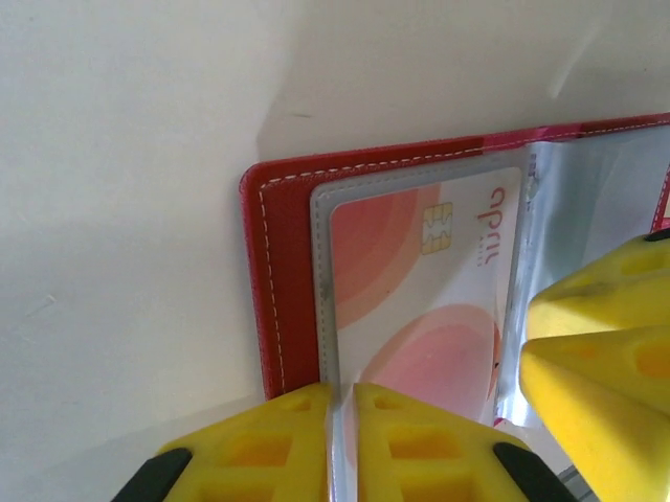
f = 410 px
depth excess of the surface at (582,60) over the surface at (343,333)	2 centimetres
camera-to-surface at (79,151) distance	6 centimetres
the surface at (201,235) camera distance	7 centimetres
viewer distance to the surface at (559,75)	11 centimetres
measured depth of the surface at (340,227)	8 centimetres
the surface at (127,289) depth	7 centimetres
